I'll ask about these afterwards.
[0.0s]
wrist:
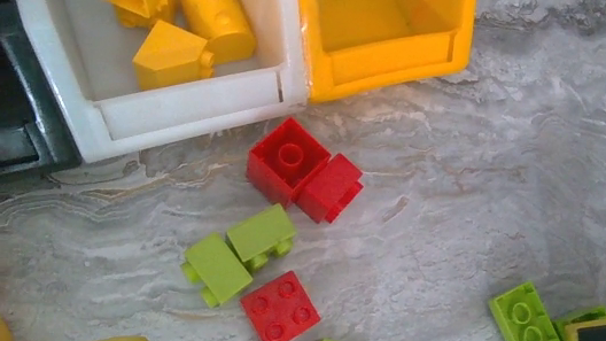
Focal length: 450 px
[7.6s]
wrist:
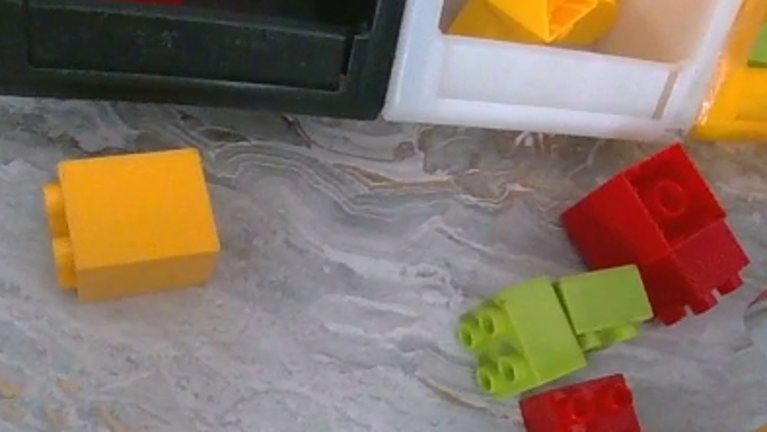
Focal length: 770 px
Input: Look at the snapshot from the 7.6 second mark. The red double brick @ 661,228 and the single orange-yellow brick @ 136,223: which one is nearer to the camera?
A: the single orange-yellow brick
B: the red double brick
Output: A
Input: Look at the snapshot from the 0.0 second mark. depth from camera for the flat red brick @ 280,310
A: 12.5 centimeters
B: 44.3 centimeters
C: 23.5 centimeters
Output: C
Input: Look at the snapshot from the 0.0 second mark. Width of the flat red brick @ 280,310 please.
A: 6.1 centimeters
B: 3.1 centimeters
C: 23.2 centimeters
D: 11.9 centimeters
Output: B
